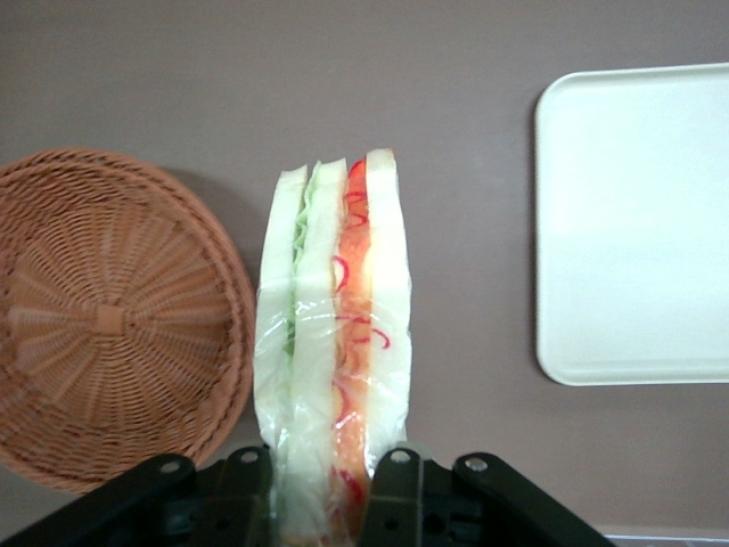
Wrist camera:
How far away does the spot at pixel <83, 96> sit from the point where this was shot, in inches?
15.8 in.
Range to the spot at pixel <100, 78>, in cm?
39.8 cm.
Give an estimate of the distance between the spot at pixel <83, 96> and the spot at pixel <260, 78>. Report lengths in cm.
16.5 cm.
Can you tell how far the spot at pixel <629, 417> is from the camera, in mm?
396 mm.
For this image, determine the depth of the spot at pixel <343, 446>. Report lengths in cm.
12.3 cm.
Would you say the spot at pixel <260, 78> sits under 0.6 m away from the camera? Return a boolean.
True
